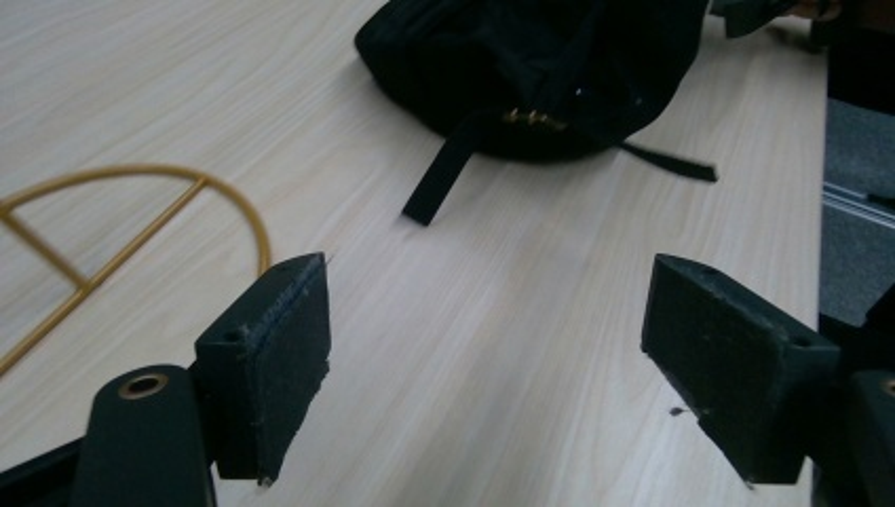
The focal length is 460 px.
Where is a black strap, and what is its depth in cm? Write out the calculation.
Location: (442, 174)
Endpoints: (414, 218), (483, 112)
Apparent size = √((483 − 414)² + (218 − 112)²) = 126 px
Physical size ≈ 6.9 cm
Distance from the camera = focal length × physical size / apparent size = 460 × 6.9 / 126 = 25.2 cm
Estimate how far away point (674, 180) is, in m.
0.258
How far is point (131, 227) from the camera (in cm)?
22.1
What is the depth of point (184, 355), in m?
0.183
